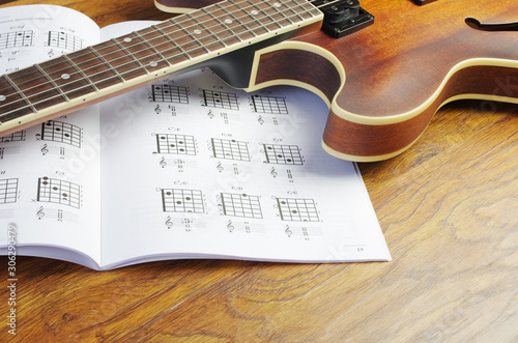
<question>How far from the fret @ (x=35, y=88) is the fret wire @ (x=151, y=48)? Tell me briefly.</question>
<answer>Close to 9.9 cm.</answer>
<question>what is distance of the fret wire @ (x=151, y=48) to the camera
Answer in a sentence.</question>
<answer>I'd say 65.6 cm.</answer>
